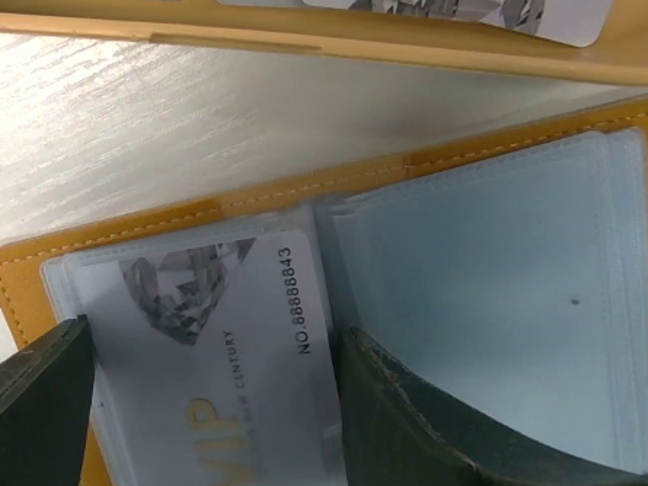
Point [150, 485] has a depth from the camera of 15.4 cm.
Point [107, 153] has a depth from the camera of 13.9 cm.
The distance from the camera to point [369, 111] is 14.1 cm.
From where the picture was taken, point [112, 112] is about 13.6 cm away.
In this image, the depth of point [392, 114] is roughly 14.2 cm.
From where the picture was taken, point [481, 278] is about 14.5 cm away.
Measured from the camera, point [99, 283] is 13.7 cm away.
